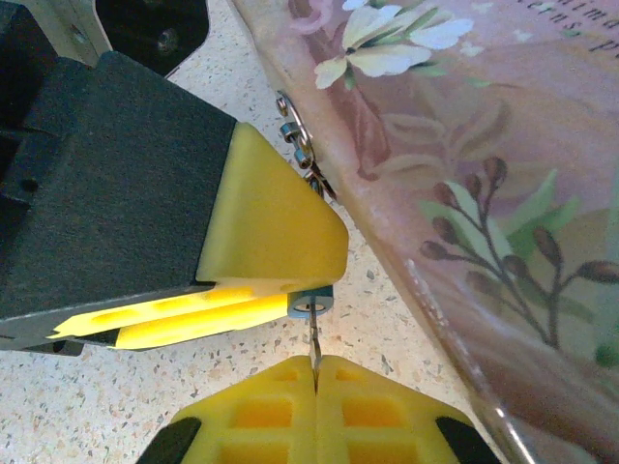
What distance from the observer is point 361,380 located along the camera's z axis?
7.7 cm

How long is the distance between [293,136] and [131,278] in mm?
54

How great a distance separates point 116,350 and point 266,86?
0.164 m

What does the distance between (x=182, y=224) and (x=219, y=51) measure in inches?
9.28

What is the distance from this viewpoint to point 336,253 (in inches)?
3.56

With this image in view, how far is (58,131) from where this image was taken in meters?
0.066

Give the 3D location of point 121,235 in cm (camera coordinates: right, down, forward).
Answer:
(-3.2, 0.0, 6.3)

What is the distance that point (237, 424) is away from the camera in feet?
0.226

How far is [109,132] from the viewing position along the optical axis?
0.067 m

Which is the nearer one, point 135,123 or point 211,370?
point 135,123

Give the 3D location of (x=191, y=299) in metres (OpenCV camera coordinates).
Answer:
(-0.024, 0.013, 0.076)

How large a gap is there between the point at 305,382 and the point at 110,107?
64 millimetres

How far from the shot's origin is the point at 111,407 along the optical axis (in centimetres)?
16.4

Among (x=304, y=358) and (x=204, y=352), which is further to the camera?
(x=204, y=352)

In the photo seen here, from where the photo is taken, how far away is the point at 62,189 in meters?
0.062

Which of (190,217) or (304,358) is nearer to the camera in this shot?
(190,217)

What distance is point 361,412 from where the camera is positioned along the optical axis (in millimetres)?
73
